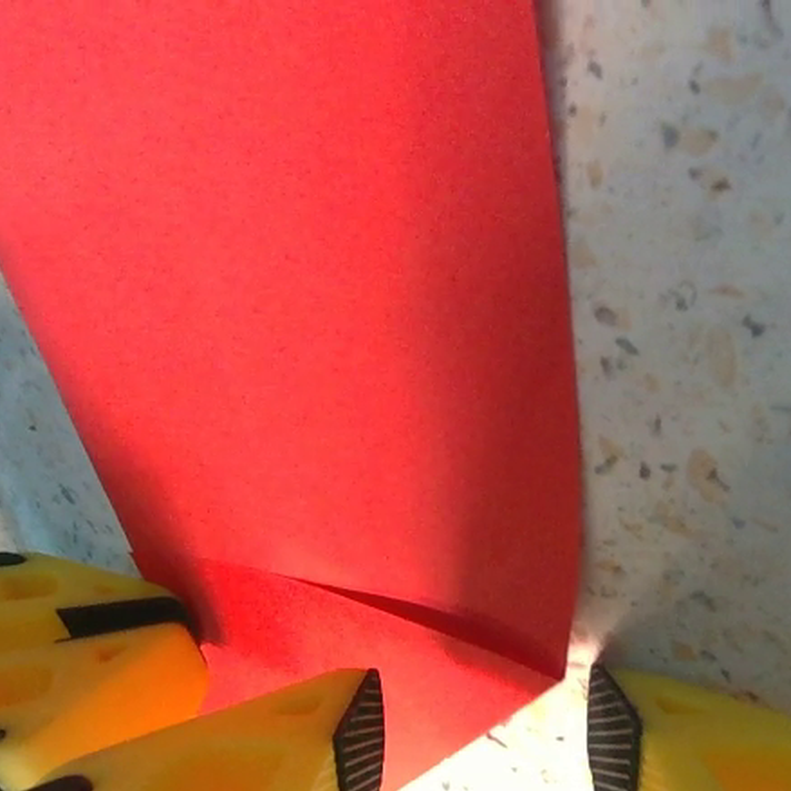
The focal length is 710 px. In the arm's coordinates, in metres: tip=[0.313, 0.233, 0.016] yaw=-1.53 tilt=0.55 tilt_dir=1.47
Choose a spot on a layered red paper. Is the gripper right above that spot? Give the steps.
Layered red paper: at (269, 217)
Where the gripper would land: (512, 671)
Gap right in the picture ~ -0.036 m
Gap up in the picture ~ 0.061 m
Picture right, in the arm's axes = (cos(yaw), sin(yaw)) = (cos(-1.53), sin(-1.53)) = (0.041, -0.999)
Picture up, in the arm's axes = (-sin(yaw), cos(yaw)) = (0.999, 0.041)
Move = gap right * picture right + gap up * picture up = -0.036 * (0.041, -0.999) + 0.061 * (0.999, 0.041) = (0.059, 0.038) m
Target = tip + move = (0.313, 0.233) + (0.059, 0.038) = (0.372, 0.271) m
Distance to move = sqrt(0.059**2 + 0.038**2) = 0.070 m
Lined up (within 0.02 m)? 0.070 >= 0.02, so no
